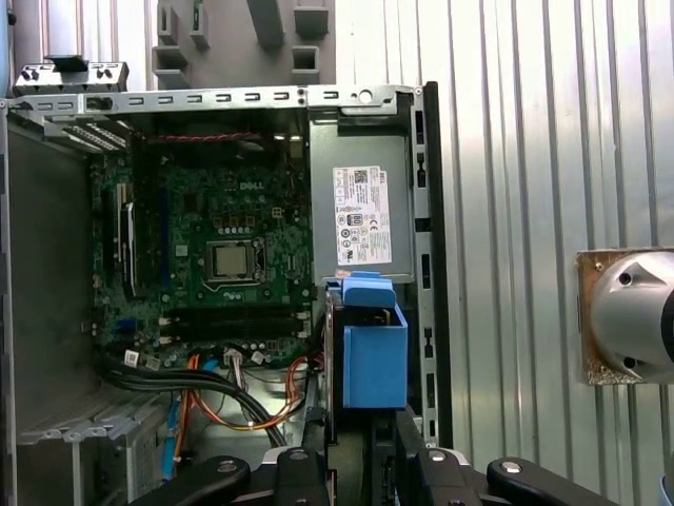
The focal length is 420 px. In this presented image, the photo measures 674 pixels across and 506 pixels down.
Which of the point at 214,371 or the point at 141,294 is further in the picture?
the point at 214,371

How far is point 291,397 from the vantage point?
414 millimetres

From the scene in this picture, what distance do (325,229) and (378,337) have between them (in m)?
0.20

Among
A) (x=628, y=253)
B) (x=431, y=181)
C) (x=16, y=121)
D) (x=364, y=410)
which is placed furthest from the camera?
(x=628, y=253)

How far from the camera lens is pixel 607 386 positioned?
49.3 cm

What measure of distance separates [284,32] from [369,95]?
23.1cm

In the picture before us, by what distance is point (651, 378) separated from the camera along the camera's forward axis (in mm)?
459

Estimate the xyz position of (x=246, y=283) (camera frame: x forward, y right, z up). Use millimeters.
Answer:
(463, -101, -27)

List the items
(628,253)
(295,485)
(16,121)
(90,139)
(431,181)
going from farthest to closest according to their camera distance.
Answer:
1. (628,253)
2. (90,139)
3. (16,121)
4. (431,181)
5. (295,485)

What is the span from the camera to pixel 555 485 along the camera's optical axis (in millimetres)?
97

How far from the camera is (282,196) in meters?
0.47

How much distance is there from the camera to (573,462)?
1.616ft

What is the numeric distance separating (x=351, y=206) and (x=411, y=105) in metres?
0.09

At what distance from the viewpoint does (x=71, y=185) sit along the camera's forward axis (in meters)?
0.43

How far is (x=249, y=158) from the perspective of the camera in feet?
1.31

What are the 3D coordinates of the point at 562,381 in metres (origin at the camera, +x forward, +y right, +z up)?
(0.492, 0.269, -0.146)

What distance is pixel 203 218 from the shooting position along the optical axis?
466mm

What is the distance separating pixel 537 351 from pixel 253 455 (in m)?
0.36

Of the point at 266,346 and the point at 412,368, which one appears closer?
the point at 412,368

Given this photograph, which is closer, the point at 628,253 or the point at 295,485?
the point at 295,485

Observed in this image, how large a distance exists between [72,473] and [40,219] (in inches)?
9.74

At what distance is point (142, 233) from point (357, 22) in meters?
0.35

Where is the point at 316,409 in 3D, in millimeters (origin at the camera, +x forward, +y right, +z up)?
(147, -7, -53)
